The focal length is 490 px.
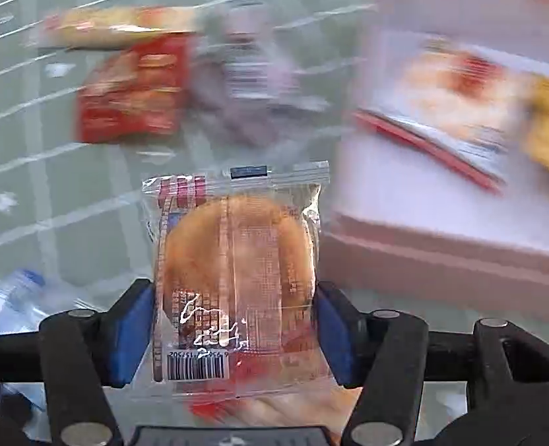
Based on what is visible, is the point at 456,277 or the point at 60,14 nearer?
the point at 456,277

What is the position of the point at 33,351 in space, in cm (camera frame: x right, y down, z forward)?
(-4.3, 2.4, 8.0)

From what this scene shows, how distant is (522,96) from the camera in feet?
0.915

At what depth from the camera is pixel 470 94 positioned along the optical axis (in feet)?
0.910

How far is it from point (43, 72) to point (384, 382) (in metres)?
0.336

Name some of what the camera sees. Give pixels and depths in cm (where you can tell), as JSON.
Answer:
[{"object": "white-and-red packet", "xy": [456, 99], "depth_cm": 27.5}, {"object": "greyish clear packet", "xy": [252, 80]}, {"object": "clear wrapper", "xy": [235, 251]}, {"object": "open pink box", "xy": [489, 258], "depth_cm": 18.4}, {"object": "long pale packet", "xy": [120, 27], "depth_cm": 31.0}]

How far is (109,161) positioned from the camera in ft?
0.931

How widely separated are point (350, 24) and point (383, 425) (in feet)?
1.051

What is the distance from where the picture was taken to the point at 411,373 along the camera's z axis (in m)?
0.076

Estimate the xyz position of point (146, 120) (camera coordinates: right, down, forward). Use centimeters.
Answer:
(-7.4, -5.9, 27.3)

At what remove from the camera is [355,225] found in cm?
18.9

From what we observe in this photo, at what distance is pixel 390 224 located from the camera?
0.185m

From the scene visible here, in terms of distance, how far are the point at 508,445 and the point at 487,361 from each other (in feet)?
0.074

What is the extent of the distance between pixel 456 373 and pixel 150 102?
0.794 feet

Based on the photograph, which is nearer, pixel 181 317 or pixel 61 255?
pixel 181 317

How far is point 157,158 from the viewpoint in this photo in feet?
0.935

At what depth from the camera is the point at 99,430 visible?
5.9 centimetres

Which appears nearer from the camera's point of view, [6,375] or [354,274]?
[6,375]
